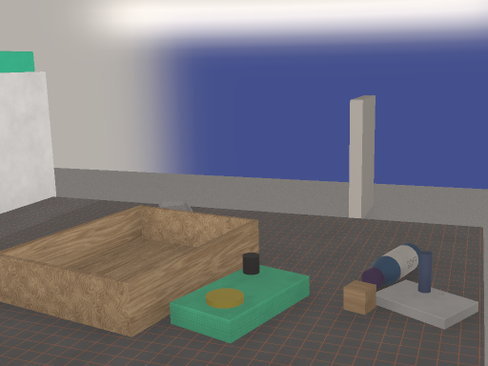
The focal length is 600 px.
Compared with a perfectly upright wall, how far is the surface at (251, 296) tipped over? 90°
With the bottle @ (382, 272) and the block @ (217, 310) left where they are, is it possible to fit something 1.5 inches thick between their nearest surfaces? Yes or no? yes
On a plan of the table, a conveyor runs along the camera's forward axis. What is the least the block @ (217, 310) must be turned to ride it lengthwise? 37°
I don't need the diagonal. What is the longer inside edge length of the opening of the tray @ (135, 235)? 12.3 inches
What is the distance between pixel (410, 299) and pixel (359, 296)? 2.8 inches
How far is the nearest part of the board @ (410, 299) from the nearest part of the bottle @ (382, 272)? 0.3 inches
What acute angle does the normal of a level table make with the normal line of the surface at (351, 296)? 90°
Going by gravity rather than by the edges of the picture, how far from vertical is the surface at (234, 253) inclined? 0°
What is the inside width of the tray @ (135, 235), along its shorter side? 9.5 inches
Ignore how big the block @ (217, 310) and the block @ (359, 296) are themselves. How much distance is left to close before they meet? 2.5 inches
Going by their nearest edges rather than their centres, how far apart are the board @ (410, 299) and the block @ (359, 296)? 0.2 inches
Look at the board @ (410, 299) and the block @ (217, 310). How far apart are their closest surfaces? 3.5 inches
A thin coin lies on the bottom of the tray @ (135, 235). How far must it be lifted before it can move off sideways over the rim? 2.5 inches
